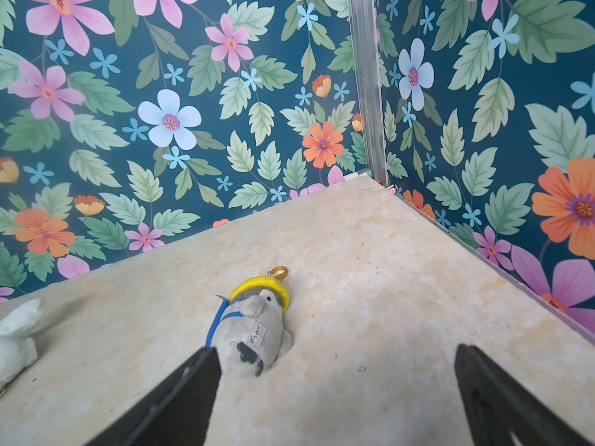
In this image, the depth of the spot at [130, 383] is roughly 26.7 centimeters.
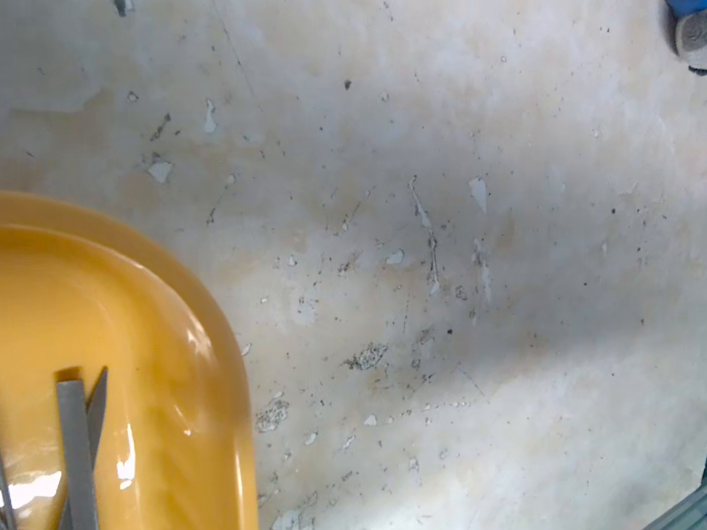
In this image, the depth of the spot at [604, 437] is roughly 38.5 centimeters.
